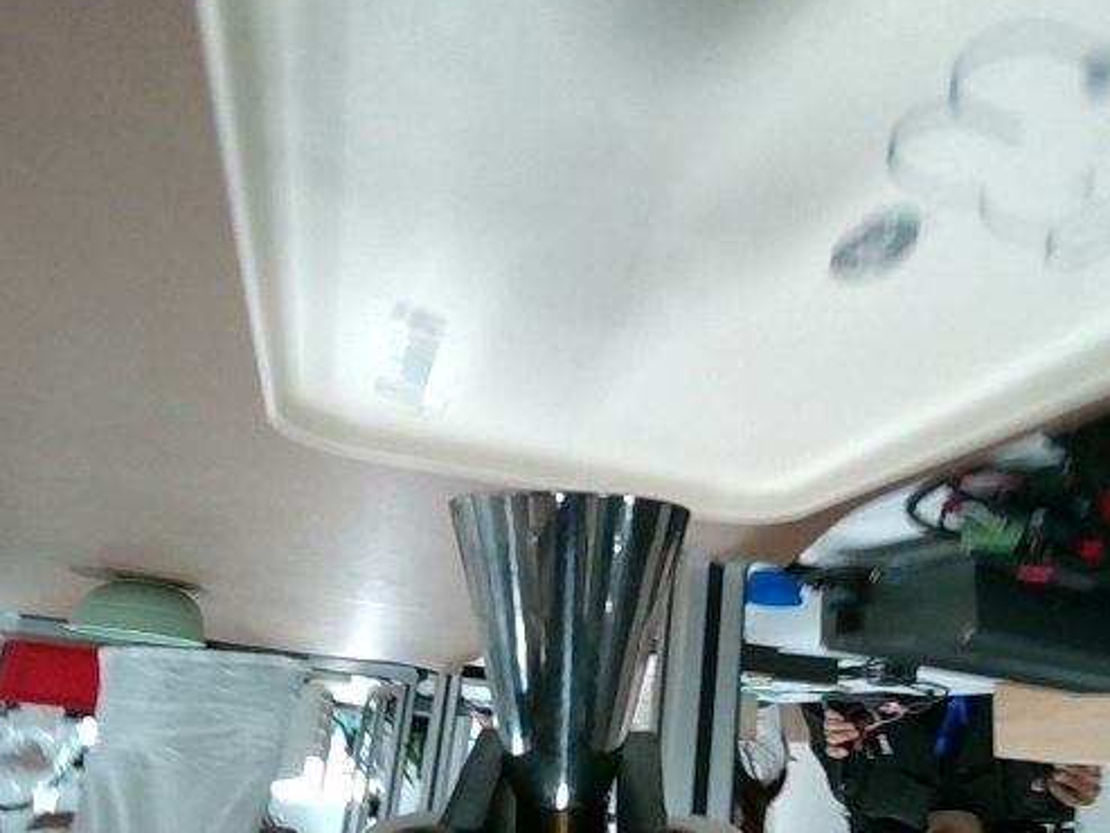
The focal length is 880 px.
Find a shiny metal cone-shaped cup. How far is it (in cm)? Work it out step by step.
Position in the image: (570, 570)
Edges: (561, 809), (571, 494)
Apparent size = √((571 - 561)² + (809 - 494)²) = 315 px
Actual size ≈ 4.9 cm
Distance = focal length × actual size / apparent size = 880 × 4.9 / 315 = 13.7 cm
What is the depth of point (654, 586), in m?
0.14
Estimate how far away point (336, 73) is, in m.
0.17
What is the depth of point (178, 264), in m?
0.25
